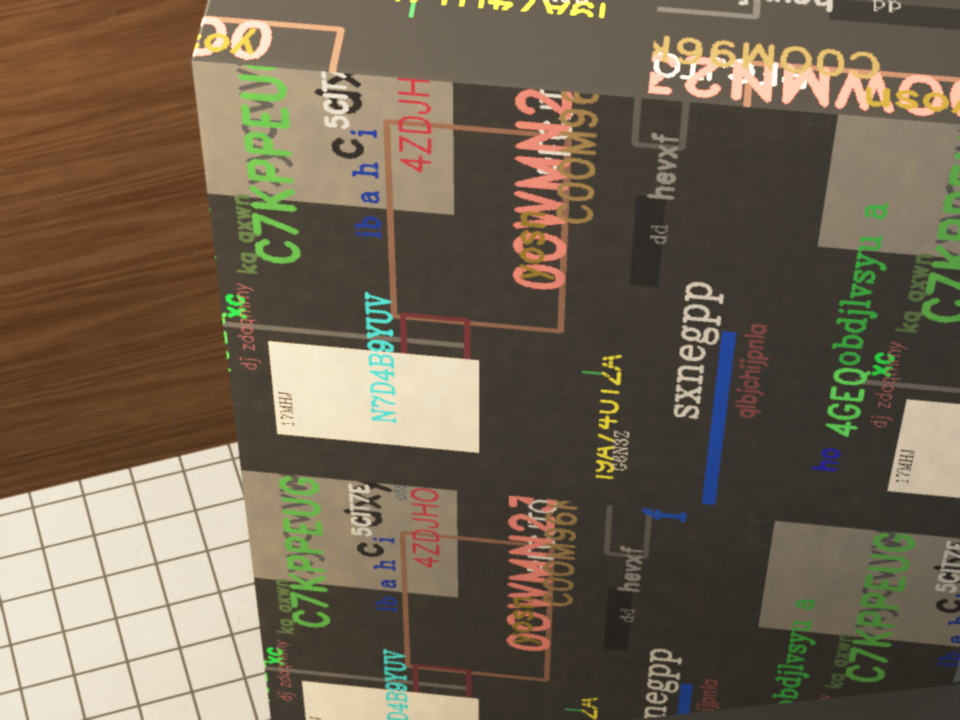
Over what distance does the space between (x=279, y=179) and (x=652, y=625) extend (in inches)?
7.72

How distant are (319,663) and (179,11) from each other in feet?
0.897

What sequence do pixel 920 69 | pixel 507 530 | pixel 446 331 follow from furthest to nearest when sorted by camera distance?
pixel 507 530 → pixel 446 331 → pixel 920 69

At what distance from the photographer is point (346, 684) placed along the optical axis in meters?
0.760

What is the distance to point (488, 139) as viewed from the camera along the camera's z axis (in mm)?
573

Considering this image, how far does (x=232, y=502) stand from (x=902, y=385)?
12.37 inches

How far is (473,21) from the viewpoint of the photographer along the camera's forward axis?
0.571 meters

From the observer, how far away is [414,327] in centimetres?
62.7

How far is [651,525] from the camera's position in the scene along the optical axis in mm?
679

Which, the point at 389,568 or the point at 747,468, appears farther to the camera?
the point at 389,568

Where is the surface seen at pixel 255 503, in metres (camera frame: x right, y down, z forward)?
(-0.061, 0.039, 0.693)

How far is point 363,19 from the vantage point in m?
0.572

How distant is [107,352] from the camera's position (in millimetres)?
1038

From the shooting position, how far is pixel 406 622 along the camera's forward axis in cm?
73.0

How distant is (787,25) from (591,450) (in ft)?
0.450

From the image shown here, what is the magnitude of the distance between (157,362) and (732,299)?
48.7cm

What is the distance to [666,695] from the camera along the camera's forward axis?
0.744 metres

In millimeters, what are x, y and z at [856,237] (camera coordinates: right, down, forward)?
(86, -28, 583)

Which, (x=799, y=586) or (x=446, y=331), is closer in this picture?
(x=446, y=331)

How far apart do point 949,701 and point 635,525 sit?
101mm

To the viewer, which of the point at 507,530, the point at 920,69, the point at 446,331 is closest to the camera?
the point at 920,69

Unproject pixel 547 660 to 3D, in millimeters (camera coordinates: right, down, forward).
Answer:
(20, 87, 737)

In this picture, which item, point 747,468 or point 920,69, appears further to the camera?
point 747,468
